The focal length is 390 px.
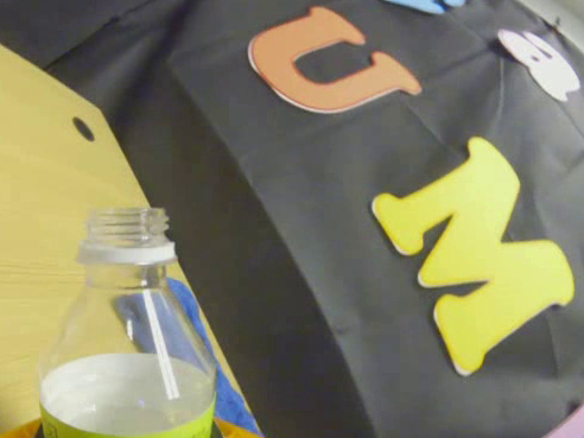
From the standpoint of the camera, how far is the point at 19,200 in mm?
330

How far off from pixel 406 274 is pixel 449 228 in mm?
128

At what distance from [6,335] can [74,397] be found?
198 mm

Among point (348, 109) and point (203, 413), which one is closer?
point (203, 413)

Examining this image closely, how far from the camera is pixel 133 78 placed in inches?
32.66

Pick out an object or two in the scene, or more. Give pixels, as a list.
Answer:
- water bottle [125,404]

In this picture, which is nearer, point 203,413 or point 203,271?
point 203,413

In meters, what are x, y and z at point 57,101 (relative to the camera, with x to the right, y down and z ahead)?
(-0.439, -0.286, 0.627)

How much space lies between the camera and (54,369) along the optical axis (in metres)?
0.087

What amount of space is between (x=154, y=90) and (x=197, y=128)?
6.98 inches

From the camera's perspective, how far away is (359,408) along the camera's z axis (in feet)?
1.828

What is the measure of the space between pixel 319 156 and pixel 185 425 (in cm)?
65.4

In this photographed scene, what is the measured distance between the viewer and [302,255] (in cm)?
64.8

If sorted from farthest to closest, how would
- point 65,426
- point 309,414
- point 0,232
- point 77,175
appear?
point 309,414 → point 77,175 → point 0,232 → point 65,426

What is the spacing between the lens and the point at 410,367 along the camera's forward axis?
22.65 inches

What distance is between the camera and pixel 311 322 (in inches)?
24.02

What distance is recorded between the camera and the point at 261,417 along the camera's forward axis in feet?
1.873

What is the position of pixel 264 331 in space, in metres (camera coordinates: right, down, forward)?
(-0.039, 0.211, 0.617)
